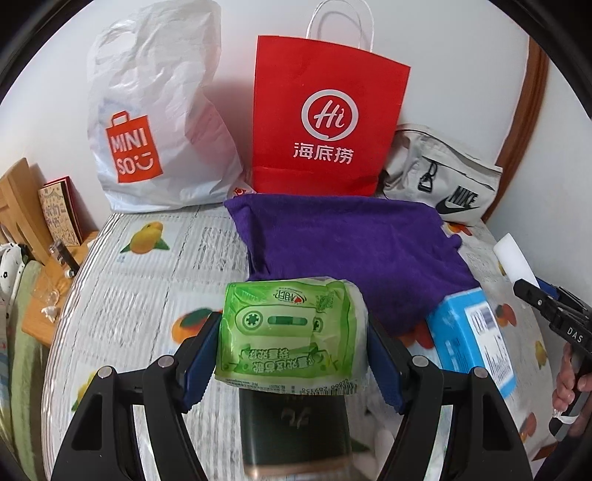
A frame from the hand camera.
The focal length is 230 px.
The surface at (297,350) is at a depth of 3.5 inches.
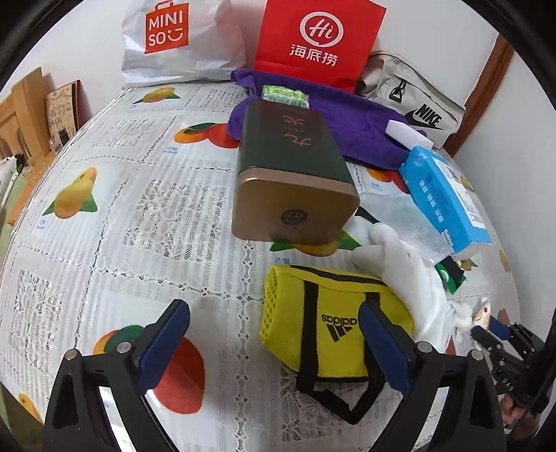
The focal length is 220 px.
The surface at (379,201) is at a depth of 9.0 inches.
